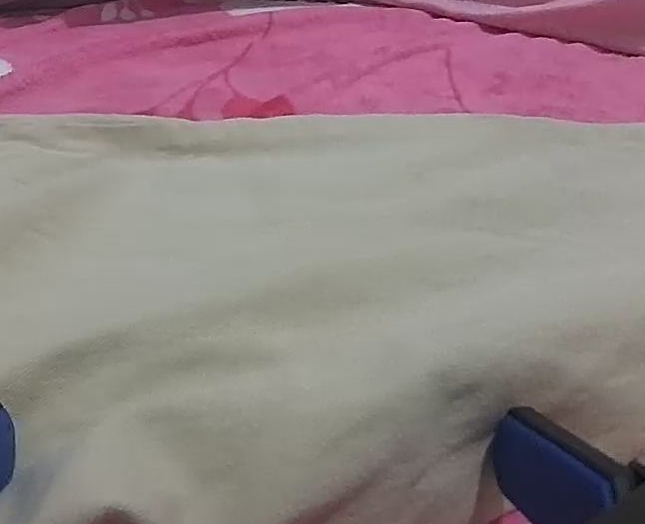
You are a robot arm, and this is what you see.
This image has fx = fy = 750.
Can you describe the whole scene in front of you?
A pale, cream-coloured cloth with soft wrinkles covers most of the view. Behind it is bright pink fabric with a darker pattern. Parts of a blue and black gripper show at the lower left and lower right edges.
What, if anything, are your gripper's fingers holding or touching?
The right finger seems to be touching the pale cloth, but I can't see anything clearly gripped.
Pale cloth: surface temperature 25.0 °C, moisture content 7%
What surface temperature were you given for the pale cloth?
25.0 °C
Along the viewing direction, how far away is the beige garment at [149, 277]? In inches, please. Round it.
8
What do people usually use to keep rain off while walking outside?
An umbrella or a raincoat
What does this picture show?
It shows a pale cream cloth spread over pink patterned fabric, with blue and black gripper fingers at the lower edges.
